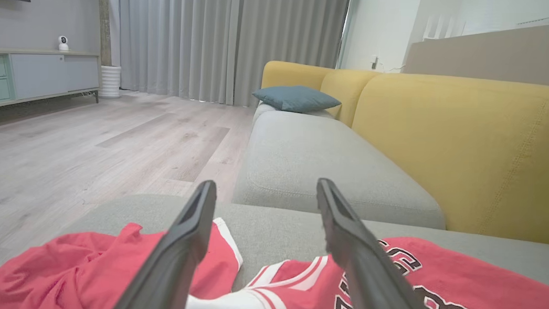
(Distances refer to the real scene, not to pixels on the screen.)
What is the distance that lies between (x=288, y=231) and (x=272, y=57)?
3.50m

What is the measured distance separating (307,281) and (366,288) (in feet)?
0.70

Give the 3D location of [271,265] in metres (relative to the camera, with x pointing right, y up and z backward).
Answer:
(-0.004, -0.130, -0.294)

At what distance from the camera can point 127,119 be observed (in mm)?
2250

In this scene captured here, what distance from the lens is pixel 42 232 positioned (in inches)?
31.57

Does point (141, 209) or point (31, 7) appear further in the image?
point (31, 7)

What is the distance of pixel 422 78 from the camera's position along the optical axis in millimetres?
1086

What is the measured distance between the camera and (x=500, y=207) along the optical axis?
0.60 meters

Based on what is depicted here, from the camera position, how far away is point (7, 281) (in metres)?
0.21

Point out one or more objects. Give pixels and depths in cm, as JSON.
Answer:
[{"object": "shorts", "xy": [33, 290], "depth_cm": 20.5}, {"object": "jersey", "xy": [453, 300], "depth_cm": 28.7}]

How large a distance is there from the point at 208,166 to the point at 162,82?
8.836 feet

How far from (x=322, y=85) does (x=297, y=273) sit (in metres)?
2.59

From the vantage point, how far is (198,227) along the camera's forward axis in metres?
0.08

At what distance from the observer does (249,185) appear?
66.5 cm

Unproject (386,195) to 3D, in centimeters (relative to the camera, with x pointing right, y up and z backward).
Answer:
(28.8, -10.7, -67.0)

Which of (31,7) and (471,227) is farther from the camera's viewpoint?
(31,7)

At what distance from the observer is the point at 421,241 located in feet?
1.18

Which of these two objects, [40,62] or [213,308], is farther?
[40,62]
